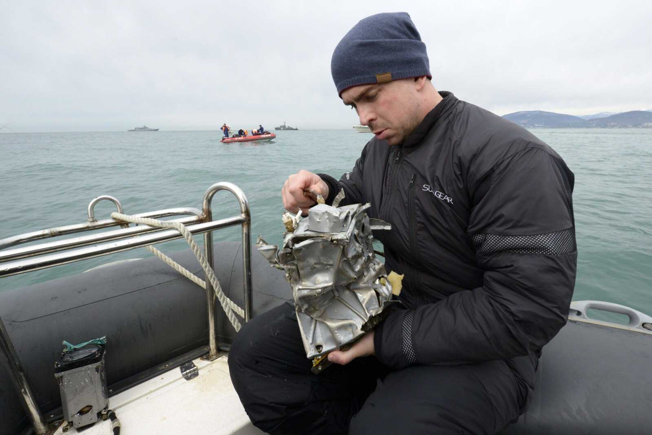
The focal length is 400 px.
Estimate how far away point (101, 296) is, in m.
1.187
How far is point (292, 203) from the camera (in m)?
1.039
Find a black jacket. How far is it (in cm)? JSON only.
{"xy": [469, 238], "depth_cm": 83.3}
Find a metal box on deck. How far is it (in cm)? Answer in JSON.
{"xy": [82, 384], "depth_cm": 101.6}
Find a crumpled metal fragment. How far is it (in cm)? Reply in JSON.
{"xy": [333, 275], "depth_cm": 79.8}
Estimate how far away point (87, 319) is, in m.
1.131
